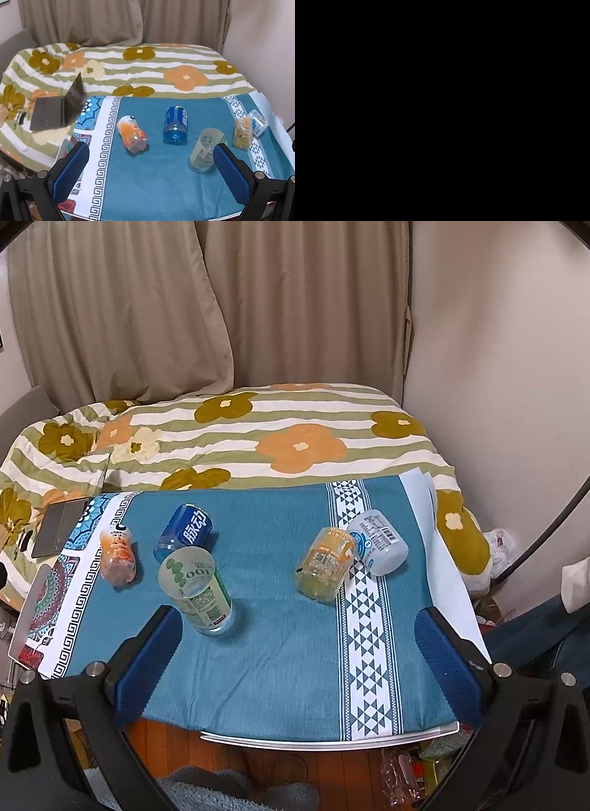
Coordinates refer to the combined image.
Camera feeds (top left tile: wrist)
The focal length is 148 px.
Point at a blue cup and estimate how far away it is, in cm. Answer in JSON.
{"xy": [175, 125], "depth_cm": 35.7}
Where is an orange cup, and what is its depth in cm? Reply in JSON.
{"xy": [133, 133], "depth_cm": 34.0}
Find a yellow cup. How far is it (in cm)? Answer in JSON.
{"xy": [242, 132], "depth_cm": 33.9}
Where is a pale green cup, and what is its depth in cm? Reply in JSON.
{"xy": [204, 153], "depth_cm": 26.6}
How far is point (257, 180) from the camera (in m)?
0.059
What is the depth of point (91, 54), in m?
1.131
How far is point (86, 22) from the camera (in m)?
1.228
